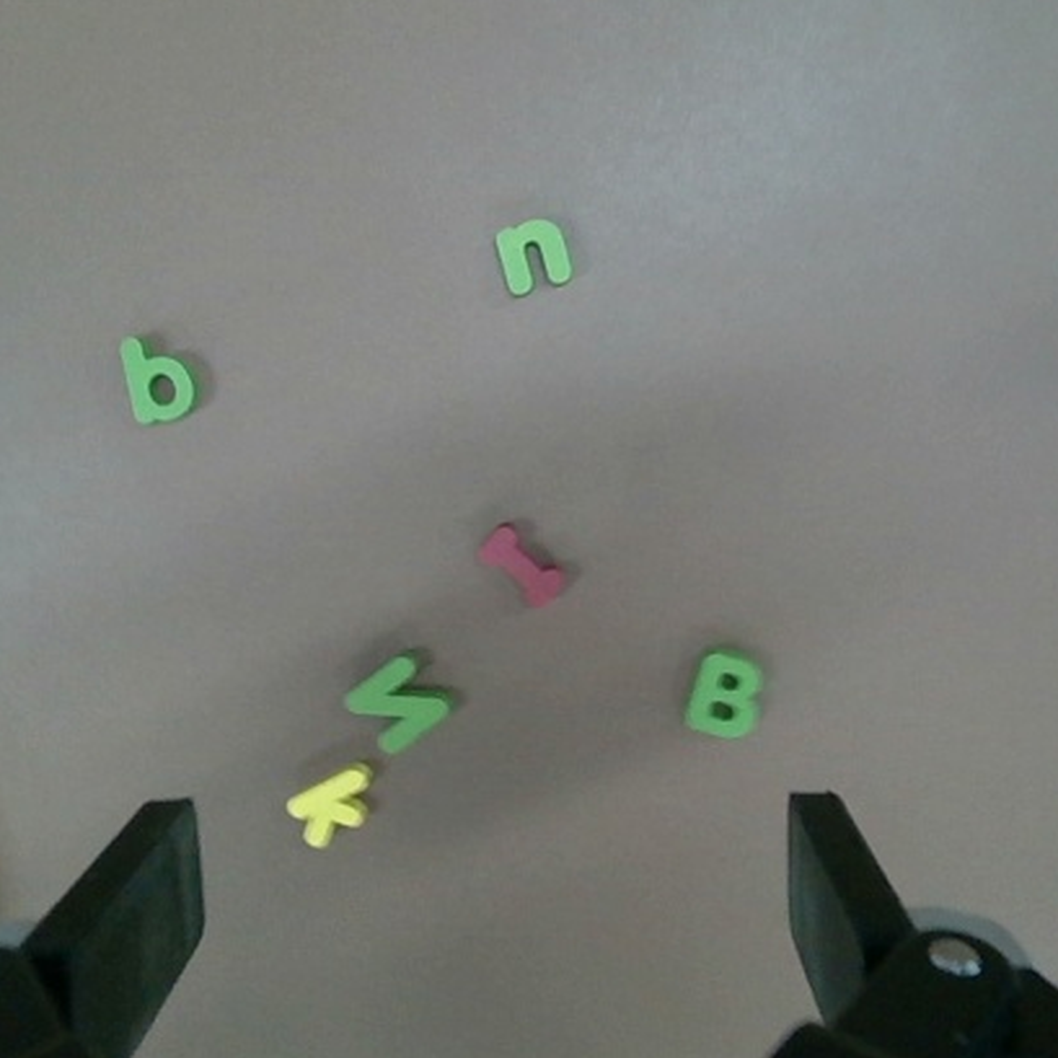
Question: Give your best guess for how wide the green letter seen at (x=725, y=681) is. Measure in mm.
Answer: 24mm

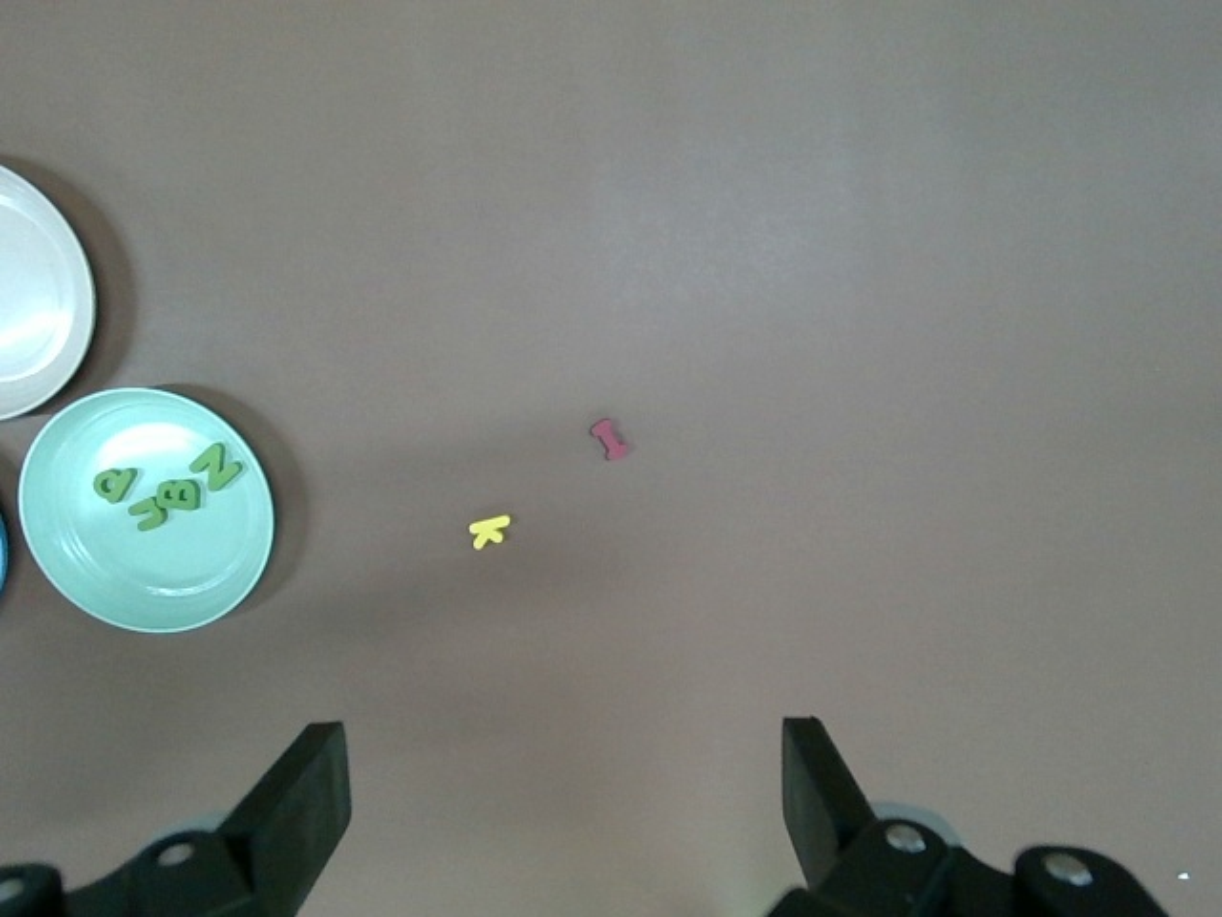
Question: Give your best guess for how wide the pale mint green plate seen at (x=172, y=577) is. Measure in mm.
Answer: 200mm

